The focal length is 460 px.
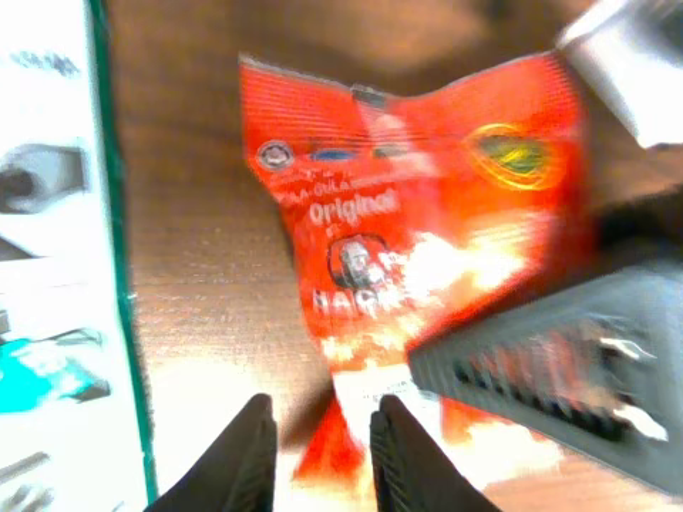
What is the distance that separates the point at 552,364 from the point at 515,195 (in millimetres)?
54

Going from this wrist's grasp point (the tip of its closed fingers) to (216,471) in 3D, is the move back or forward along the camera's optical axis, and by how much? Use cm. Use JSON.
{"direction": "back", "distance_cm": 3.2}

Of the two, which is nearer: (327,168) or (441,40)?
(327,168)

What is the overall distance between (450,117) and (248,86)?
0.231 ft

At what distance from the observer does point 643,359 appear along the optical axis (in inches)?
4.45

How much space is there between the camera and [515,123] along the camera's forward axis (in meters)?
0.157

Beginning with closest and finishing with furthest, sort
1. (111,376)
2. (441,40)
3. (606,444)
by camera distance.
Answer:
(606,444) → (111,376) → (441,40)

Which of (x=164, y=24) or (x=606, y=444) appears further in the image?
(x=164, y=24)

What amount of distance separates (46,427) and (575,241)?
0.178m

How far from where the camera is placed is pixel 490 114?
0.158 meters

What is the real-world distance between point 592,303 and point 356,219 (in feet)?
0.225

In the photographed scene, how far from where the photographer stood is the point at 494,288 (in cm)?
15.2

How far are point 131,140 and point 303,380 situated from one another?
108 mm

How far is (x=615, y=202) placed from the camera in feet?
0.725

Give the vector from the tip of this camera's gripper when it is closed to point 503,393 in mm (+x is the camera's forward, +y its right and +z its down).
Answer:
(46, 54, 7)

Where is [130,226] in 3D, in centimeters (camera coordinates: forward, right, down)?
(15.6, -7.3, -1.0)

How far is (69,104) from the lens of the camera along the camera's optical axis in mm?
141

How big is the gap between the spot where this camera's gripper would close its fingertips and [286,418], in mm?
88

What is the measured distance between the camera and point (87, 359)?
14.2cm

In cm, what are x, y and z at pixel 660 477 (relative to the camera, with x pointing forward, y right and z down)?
(11.9, 8.0, 5.5)

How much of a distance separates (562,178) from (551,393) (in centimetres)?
6.9

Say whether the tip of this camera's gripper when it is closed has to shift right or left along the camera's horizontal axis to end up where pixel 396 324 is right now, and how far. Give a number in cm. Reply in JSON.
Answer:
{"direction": "right", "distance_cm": 2.3}

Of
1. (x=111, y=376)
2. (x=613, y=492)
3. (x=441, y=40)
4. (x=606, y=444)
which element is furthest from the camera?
(x=613, y=492)

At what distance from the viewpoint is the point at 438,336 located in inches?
5.87

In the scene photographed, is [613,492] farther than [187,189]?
Yes

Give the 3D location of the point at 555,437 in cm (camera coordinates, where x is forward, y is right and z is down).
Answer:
(13.3, 6.0, 5.1)

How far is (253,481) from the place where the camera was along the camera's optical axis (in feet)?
0.252
